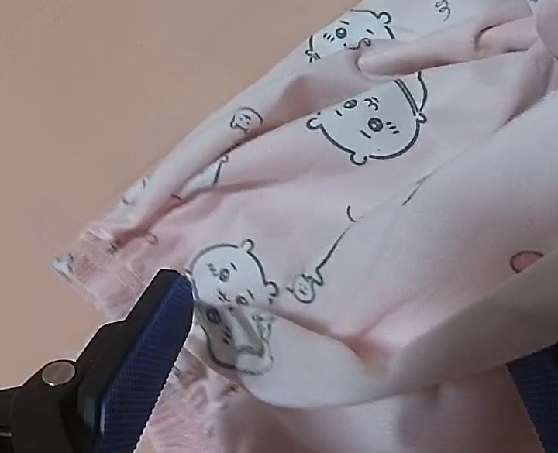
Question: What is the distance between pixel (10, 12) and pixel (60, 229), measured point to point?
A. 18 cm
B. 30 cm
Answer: B

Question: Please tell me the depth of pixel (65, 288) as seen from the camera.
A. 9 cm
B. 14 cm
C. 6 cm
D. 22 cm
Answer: D

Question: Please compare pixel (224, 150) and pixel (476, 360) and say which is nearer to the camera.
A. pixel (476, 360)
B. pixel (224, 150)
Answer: A

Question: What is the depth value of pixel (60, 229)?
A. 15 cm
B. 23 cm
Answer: B

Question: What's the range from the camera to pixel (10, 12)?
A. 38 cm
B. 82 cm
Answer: A

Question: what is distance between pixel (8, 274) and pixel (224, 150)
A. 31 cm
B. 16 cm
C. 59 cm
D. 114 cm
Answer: B

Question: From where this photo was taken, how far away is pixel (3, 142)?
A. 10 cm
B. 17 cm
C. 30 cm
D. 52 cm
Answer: C

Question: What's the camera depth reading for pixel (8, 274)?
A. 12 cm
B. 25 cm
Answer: B

